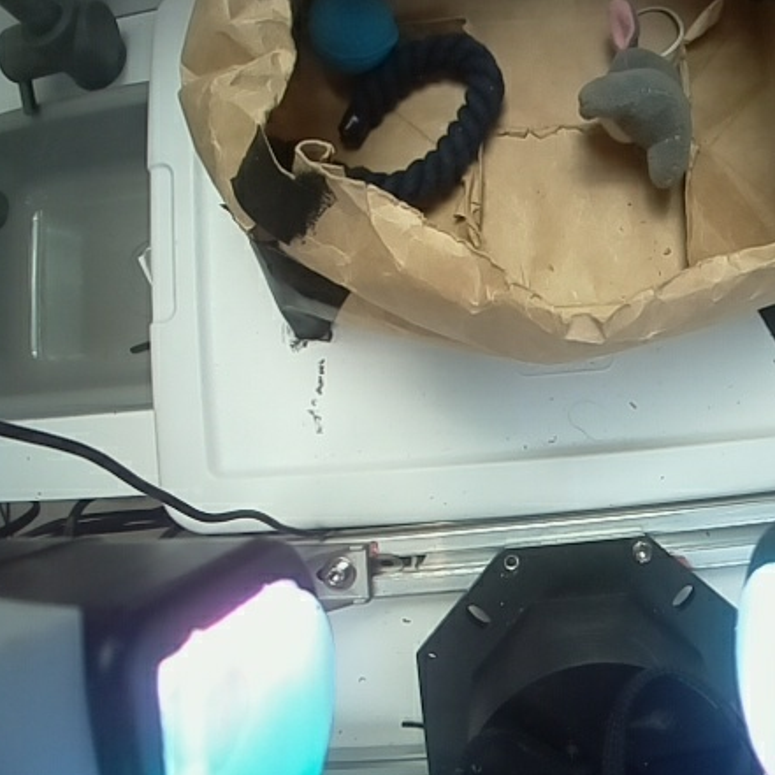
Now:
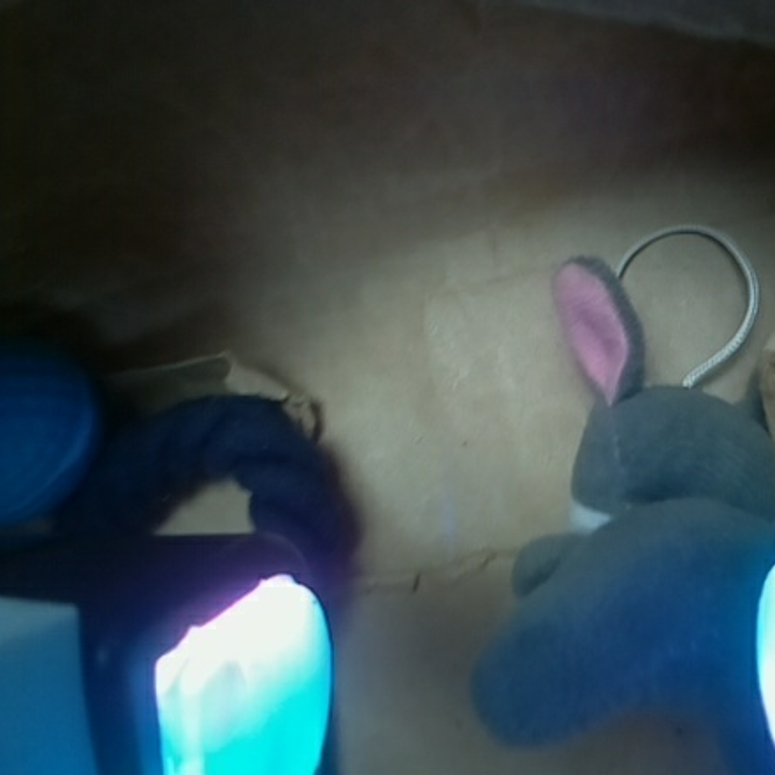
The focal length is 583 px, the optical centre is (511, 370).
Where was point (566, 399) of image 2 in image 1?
[599, 68]
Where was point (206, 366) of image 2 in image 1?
[450, 22]
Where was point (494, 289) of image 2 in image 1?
[574, 19]
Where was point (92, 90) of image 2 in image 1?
out of view
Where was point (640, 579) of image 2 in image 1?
[632, 74]
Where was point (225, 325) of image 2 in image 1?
[448, 16]
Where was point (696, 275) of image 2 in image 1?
[659, 27]
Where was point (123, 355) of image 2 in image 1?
[396, 21]
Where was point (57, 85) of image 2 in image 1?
out of view
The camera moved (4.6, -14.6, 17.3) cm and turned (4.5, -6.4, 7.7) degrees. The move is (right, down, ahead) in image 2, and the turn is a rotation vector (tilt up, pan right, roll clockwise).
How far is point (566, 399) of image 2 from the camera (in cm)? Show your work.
Same point in image 1: (599, 68)
Lens distortion: small
With the camera's turn undone = (599, 68) rotated by (-4.5, 6.4, -7.7) degrees = (624, 106)
Parallax in y = 106 − 399 = -293 px
Pixels from centre = 106 − 370 = -264 px
Depth = (focal length × move down − pixels from centre × move ahead) ÷ parallax = (583 × (-14.6) − (-264) × 17.3) ÷ (-293) = (-8511.8 − (-4567.2)) ÷ (-293) = -3944.6 ÷ (-293) = 13.5 cm
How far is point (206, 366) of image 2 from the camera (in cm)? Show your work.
Same point in image 1: (450, 22)
Lens distortion: too large to triangulate
Estimated depth ≈ 12.9 cm
